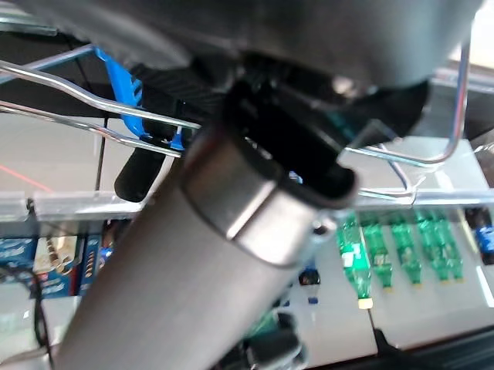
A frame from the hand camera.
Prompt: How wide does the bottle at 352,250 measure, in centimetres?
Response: 5.4

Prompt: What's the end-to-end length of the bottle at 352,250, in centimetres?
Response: 18.5

